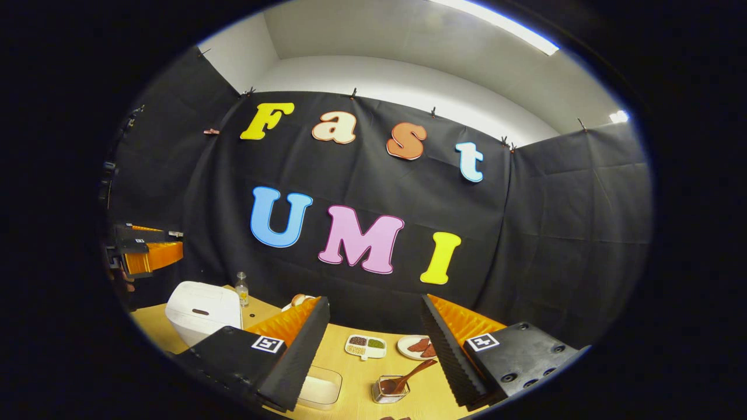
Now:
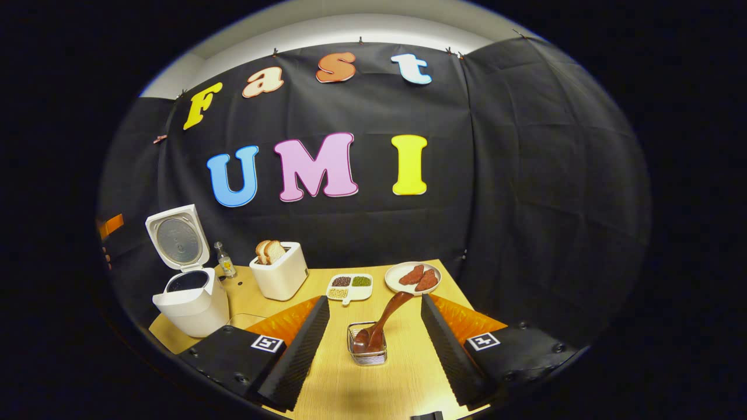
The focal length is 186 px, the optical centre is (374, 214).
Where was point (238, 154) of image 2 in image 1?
[290, 197]
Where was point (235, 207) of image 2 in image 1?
[269, 246]
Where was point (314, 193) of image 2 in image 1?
[352, 263]
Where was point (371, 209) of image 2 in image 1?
[397, 288]
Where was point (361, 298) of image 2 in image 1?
[376, 357]
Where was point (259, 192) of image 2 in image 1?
[299, 243]
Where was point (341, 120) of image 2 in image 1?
[397, 202]
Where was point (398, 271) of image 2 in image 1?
[407, 341]
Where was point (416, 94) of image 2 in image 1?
[466, 191]
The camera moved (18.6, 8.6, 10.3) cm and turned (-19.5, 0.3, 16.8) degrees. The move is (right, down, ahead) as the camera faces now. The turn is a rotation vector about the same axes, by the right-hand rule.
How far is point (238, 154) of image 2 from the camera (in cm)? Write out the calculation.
Same point in image 1: (290, 197)
Lens distortion: too large to triangulate
Estimated depth ≈ 66.3 cm
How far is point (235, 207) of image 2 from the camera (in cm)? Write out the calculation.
Same point in image 1: (269, 246)
Lens distortion: too large to triangulate
Estimated depth ≈ 72.2 cm
